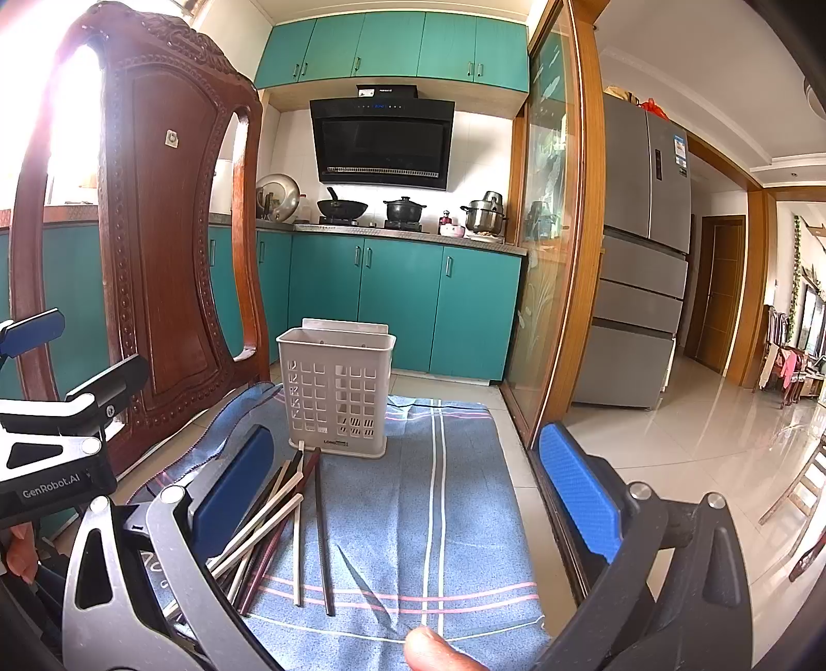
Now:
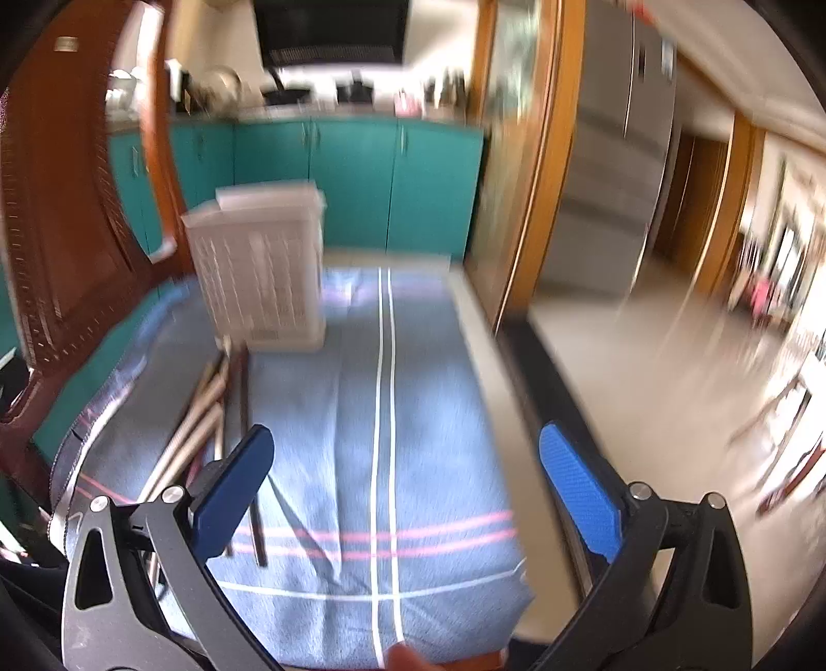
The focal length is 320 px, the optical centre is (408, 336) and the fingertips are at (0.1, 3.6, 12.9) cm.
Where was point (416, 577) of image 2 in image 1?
[457, 628]
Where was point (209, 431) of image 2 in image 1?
[287, 514]
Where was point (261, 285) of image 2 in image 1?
[339, 402]
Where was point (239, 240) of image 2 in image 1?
[324, 361]
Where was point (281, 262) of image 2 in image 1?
[358, 385]
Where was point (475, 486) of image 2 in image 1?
[507, 565]
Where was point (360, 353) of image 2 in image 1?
[416, 464]
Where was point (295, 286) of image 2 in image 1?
[367, 405]
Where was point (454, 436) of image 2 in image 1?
[492, 529]
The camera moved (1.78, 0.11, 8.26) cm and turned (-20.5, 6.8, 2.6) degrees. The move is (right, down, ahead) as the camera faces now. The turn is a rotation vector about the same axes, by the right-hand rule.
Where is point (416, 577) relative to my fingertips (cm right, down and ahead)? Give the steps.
In image 1: (457, 628)
Lens distortion: too large to triangulate
Depth by eye ≈ 16.1 cm
Right of the camera ≈ 0.5 cm
Down from the camera ≈ 15.5 cm
Offset = (right, down, depth) - fingertips = (0.5, 15.5, 16.1) - (0.1, 3.6, 12.9) = (0.4, 11.9, 3.2) cm
If I closed now, would that point be between the fingertips? no
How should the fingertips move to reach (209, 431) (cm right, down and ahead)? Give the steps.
In image 1: (287, 514)
Lens distortion: too large to triangulate
Depth by eye ≈ 23.1 cm
Right of the camera ≈ -17.5 cm
Down from the camera ≈ 8.4 cm
Offset = (right, down, depth) - fingertips = (-17.5, 8.4, 23.1) - (0.1, 3.6, 12.9) = (-17.6, 4.8, 10.2) cm
If I closed now, would that point be between the fingertips? no
